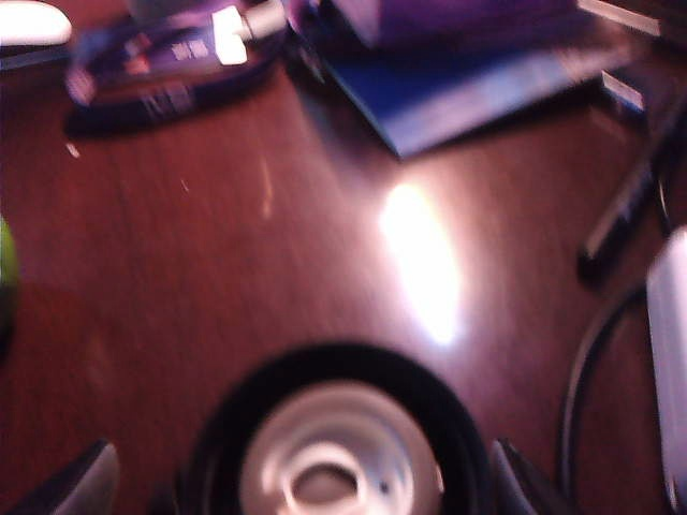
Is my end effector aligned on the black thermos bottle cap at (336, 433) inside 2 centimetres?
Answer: yes
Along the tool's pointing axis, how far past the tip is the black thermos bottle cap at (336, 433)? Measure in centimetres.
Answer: The black thermos bottle cap at (336, 433) is 0.8 centimetres ahead.
